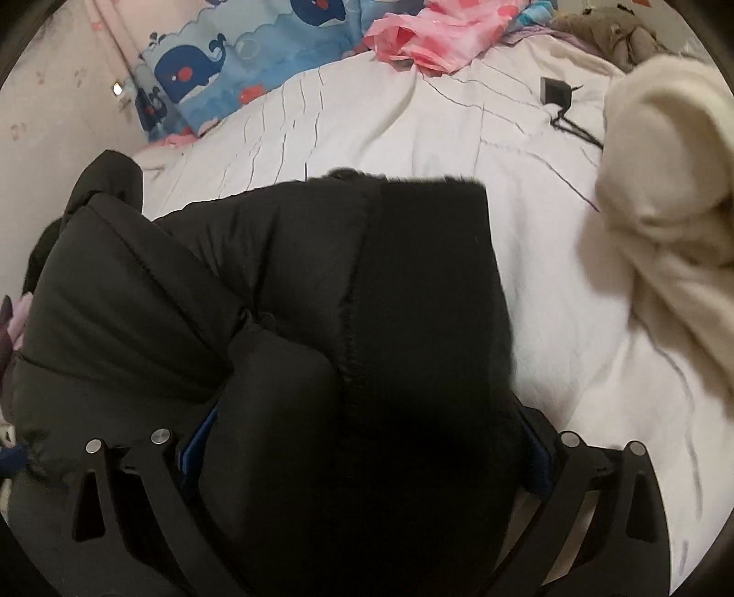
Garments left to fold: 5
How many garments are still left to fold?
5 garments

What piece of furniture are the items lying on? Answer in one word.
Bed

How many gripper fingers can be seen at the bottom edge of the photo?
Two

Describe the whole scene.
A puffy black garment or similar padded fabric item fills much of the foreground, between the two dark fingers of a gripper. Behind it is a rumpled white sheet with thin dark lines, with a cream-coloured soft bundle on the right and a small black object with a cord nearby. At the back are a blue fabric with a whale pattern, some pink fabric and a pale wall.

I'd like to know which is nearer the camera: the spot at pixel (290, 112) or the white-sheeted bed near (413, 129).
white-sheeted bed near (413, 129)

